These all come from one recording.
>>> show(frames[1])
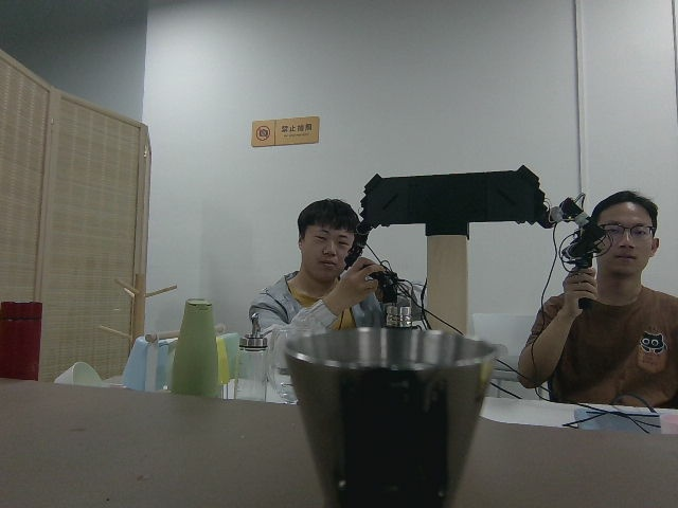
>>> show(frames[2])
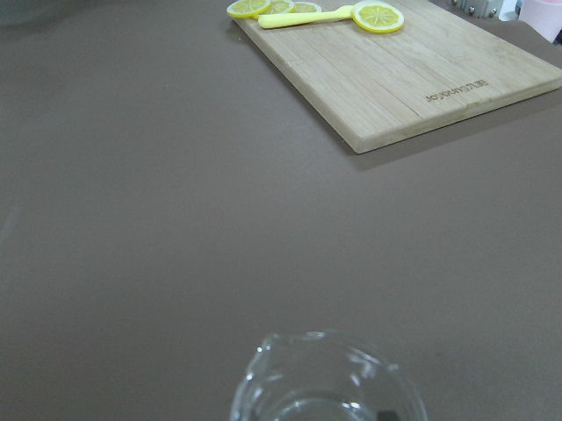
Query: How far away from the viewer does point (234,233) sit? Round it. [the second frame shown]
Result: Approximately 0.3 m.
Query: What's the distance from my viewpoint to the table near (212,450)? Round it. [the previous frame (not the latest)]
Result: Approximately 0.5 m.
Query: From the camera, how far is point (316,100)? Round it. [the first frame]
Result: Approximately 2.7 m.
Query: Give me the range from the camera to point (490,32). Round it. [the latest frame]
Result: Approximately 0.5 m.
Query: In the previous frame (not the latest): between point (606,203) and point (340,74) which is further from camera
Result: Point (340,74).
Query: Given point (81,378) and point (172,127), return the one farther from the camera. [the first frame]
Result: Point (172,127).
